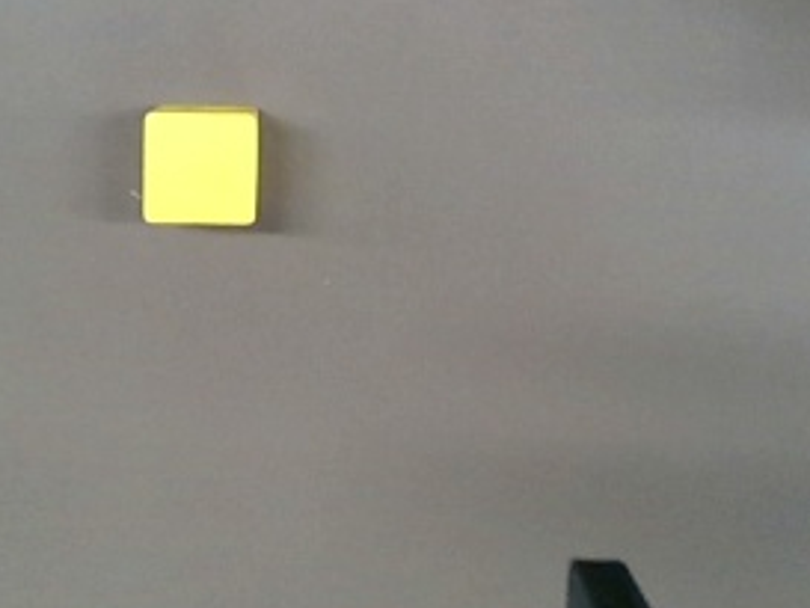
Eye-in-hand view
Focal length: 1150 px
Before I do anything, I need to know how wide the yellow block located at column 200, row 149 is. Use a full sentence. The breadth of the yellow block located at column 200, row 149 is about 0.049 m.
